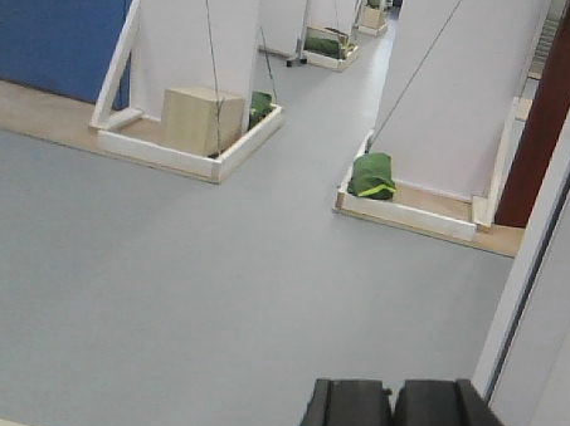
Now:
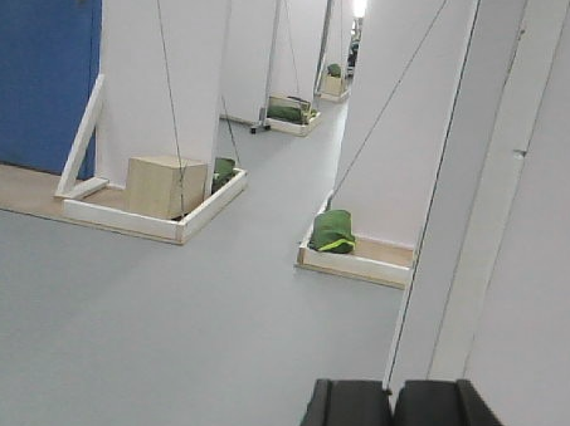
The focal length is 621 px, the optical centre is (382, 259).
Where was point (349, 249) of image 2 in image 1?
[389, 195]
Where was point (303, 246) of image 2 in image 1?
[342, 191]
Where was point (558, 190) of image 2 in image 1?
out of view
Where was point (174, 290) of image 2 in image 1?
[211, 232]
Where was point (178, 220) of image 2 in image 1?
[214, 157]
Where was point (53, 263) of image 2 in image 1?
[89, 198]
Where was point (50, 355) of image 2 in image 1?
[88, 294]
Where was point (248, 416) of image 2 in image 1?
[288, 367]
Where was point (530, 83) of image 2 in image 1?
out of view
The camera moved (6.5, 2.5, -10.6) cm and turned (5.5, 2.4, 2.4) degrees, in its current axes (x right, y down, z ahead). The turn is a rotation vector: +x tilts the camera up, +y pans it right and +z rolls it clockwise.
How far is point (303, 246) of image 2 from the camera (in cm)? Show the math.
Match in image 1: (342, 191)
Lens distortion: small
Corrected for the turn = (342, 191) rotated by (-5.5, -2.4, -2.4) degrees = (315, 253)
Shift in x = 315 - 303 = 12 px
Pixels from centre = 315 - 382 = -67 px
Depth = (focal length * move right - pixels from centre * move ahead) / shift = (621 * 6.5 - (-67) * (-10.6)) / 12 = (4036.5 - 710.2) / 12 = 3326.3 / 12 = 277.2 cm
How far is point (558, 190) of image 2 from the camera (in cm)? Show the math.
Match in image 1: out of view, so can't triangulate
Depth by eye: about 49.6 cm
